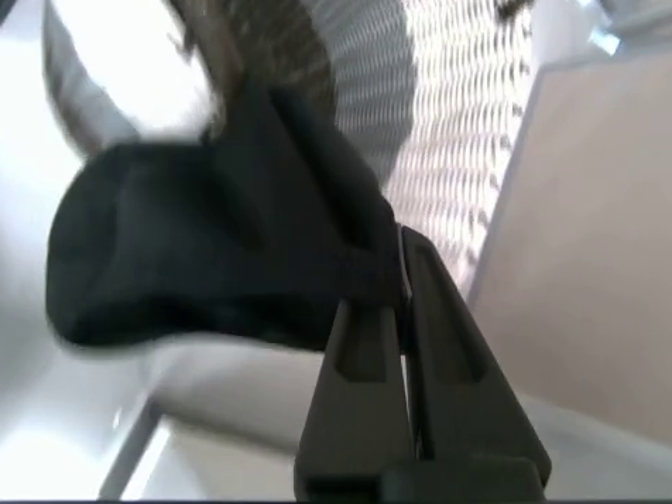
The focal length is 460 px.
Q1. Work out how far the point at (658, 103) is from the camera's viewpoint.
A1. 88.9 cm.

Q2. I'm wondering how far the point at (434, 213) is from the point at (147, 89).
A2. Around 25.6 cm, point to point.

Q3. How far is the point at (496, 151) from where the picture was taken?
A3. The depth is 38.4 cm.

Q4. Say how much deeper the point at (434, 213) sits than the point at (147, 89).
A4. About 13.8 cm further away.

Q5. depth from camera for the point at (588, 394)
A5. Roughly 76.3 cm.

Q6. How far is the point at (496, 151) away from the point at (658, 103)?
A6. Straight line: 75.0 cm.

